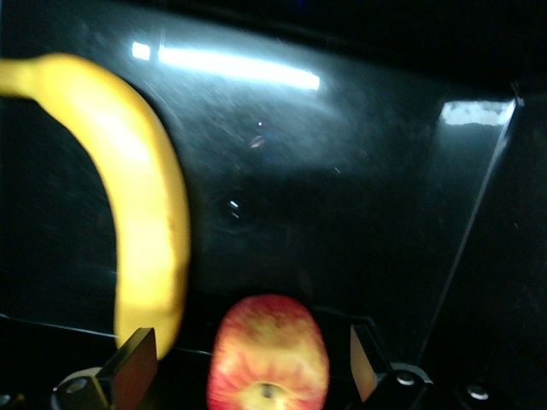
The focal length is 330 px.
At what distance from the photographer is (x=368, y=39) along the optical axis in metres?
0.176

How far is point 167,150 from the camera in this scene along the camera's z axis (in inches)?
7.00

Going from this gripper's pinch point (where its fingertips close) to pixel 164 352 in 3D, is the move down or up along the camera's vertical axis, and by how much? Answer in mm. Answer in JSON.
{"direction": "down", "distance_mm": 27}

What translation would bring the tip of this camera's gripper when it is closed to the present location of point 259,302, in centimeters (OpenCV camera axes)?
(0.0, -0.4, 4.0)

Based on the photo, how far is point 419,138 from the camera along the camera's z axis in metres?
0.201

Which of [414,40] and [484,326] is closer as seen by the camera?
[414,40]

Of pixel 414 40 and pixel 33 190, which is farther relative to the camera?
pixel 33 190

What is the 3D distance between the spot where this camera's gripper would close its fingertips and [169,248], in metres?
0.065

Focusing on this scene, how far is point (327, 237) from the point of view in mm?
217

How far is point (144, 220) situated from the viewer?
0.571ft

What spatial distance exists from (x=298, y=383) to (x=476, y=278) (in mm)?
129

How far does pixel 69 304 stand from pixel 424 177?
9.93 inches

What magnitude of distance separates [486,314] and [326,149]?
0.450ft

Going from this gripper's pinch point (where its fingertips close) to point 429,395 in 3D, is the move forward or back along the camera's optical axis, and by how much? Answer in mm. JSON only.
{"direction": "back", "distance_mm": 65}

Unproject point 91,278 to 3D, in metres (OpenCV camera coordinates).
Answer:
(-0.125, 0.048, 0.223)

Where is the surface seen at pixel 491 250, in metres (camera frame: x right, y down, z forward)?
(0.130, 0.025, 0.198)

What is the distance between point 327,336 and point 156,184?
15.7 cm

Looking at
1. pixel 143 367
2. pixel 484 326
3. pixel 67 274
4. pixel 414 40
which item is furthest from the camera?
pixel 67 274

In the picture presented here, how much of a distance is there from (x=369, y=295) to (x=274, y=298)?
0.221ft

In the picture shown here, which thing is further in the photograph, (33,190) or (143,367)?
(33,190)

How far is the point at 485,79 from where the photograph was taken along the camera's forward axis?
19.1 centimetres

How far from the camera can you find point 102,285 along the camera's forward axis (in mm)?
224

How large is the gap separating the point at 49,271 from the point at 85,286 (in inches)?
0.99

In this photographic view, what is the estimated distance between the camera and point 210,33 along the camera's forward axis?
185 millimetres

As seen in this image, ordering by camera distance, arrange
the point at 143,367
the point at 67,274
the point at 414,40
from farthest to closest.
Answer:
the point at 67,274, the point at 414,40, the point at 143,367

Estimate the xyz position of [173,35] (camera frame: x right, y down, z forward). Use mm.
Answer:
(-58, -98, 186)

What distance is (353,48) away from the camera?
0.185 meters
